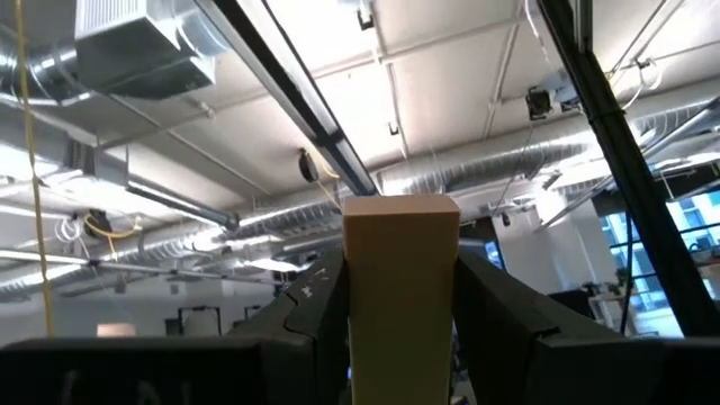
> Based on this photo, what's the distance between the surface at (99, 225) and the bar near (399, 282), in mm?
4700
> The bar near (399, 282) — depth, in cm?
10.2
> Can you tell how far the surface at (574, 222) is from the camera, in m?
4.708
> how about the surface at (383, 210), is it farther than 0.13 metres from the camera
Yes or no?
no
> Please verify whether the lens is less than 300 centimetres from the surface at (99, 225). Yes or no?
no
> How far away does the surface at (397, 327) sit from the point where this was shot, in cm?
10.5
